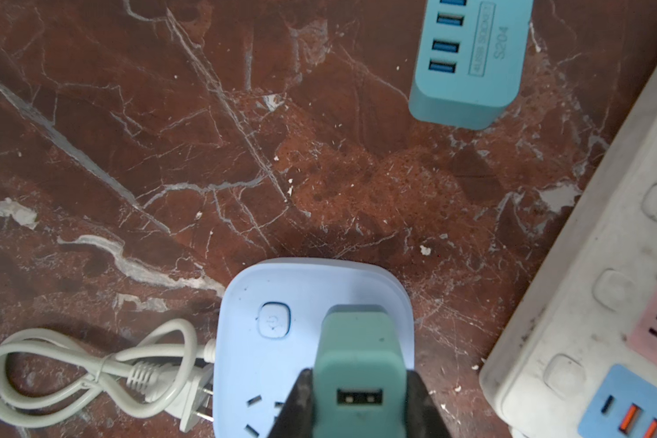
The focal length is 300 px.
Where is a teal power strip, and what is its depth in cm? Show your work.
Position in the image: (473, 40)
Edge pixels: (423, 23), (526, 41)
Size in the image = sqrt((526 - 423)**2 + (41 - 23)**2) = 105 px
Real size ~ 4.9 cm
Depth = focal length * real size / size in the image = 300 * 4.9 / 105 = 14.0 cm
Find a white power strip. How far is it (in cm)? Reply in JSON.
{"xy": [656, 293], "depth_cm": 13.1}
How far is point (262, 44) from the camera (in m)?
0.186
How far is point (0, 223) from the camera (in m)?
0.199
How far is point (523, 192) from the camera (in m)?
0.167
